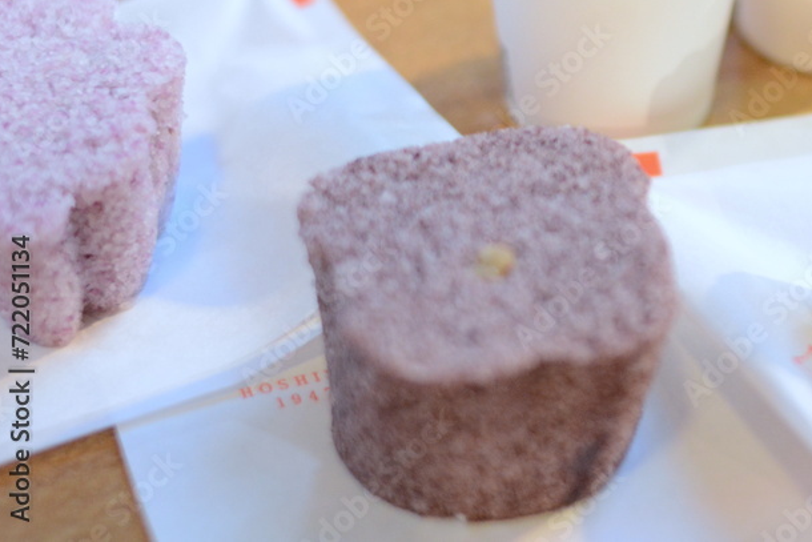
Q: Across, is the purple-brown steamed cake seen at column 489, row 317 bigger than 32 millimetres?
[A] Yes [B] No
A: A
Q: Guess how far the purple-brown steamed cake seen at column 489, row 317 is from the lens.
[A] 146 millimetres [B] 70 millimetres [C] 33 millimetres [D] 304 millimetres
A: D
